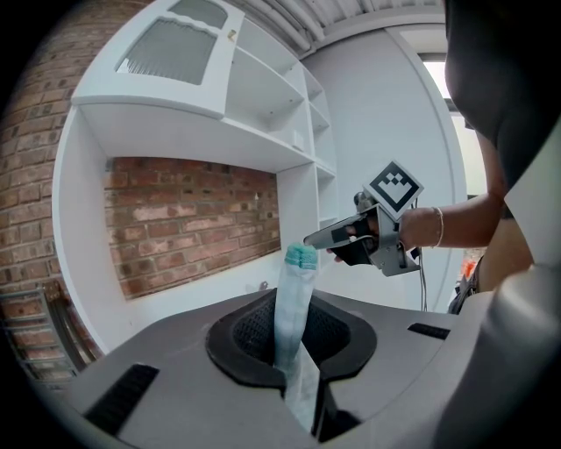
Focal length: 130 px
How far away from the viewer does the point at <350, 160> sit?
28.6 in
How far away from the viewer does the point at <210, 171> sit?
19.9 in
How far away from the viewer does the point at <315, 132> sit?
30.2 in
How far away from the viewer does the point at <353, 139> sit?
27.7 in
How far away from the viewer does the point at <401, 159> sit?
23.8 in
